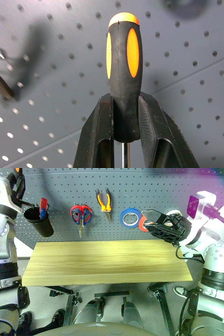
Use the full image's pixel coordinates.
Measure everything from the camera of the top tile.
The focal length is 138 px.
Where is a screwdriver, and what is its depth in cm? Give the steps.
Location: (124, 66)
Edge pixels: (110, 90), (140, 90)
Apparent size = 140 - 110 = 30 px
Real size: about 1.9 cm
Distance from the camera = focal length * real size / apparent size = 138 * 1.9 / 30 = 8.7 cm
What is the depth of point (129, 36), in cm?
8.3
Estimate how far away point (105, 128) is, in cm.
6.4
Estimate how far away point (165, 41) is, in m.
0.173
